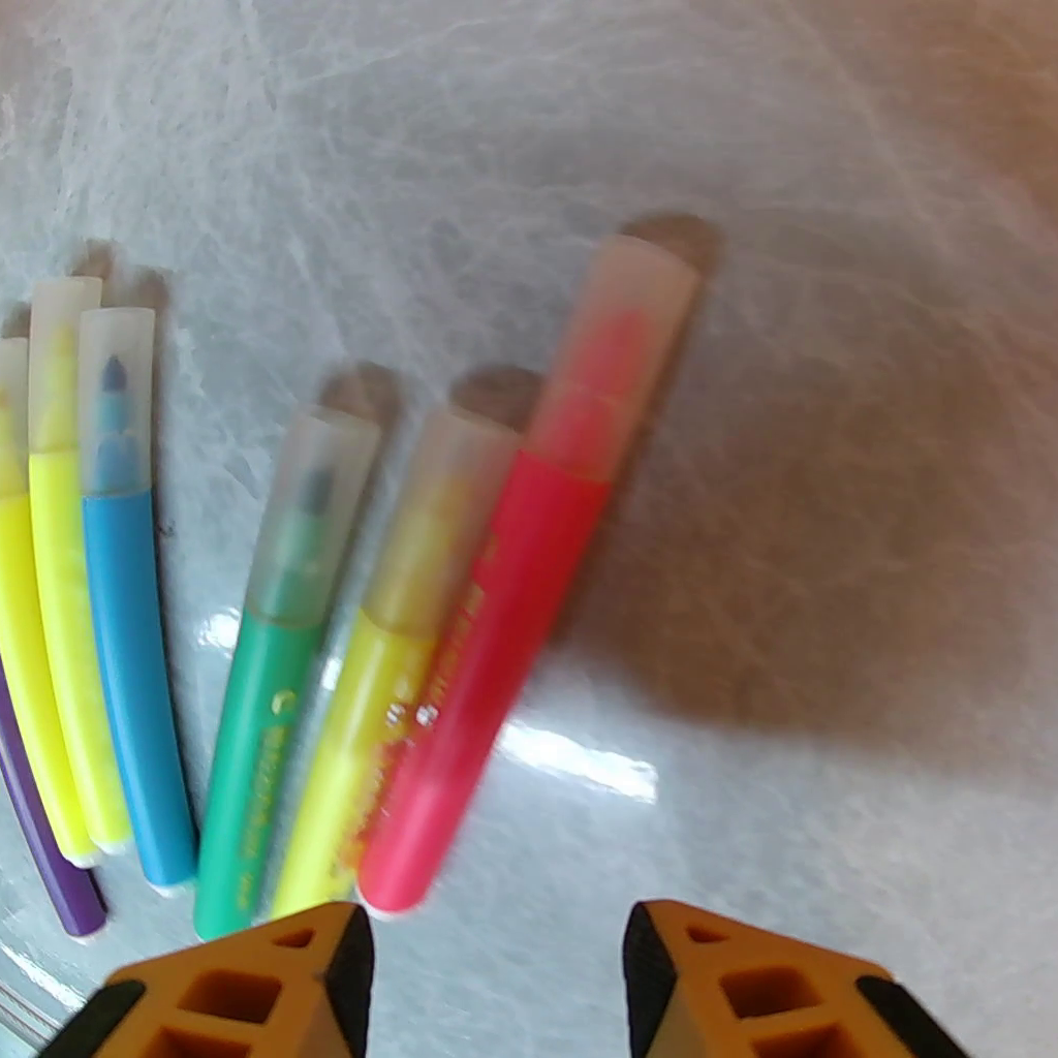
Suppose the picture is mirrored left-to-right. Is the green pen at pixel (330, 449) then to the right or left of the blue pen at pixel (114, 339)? left
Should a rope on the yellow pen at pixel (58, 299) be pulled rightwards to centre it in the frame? yes
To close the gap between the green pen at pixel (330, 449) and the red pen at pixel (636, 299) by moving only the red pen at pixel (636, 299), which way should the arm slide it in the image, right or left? left
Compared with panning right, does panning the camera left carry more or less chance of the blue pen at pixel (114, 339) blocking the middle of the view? more
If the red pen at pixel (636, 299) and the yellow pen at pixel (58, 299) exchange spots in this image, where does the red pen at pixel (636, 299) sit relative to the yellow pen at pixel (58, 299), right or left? left
